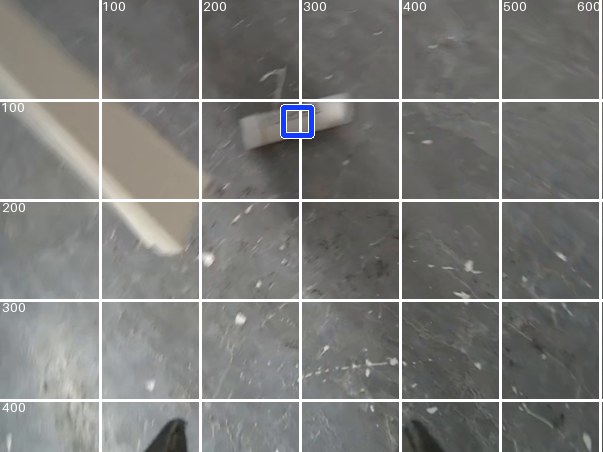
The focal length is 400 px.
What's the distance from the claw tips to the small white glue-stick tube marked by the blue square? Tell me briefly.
roughly 0.273 m
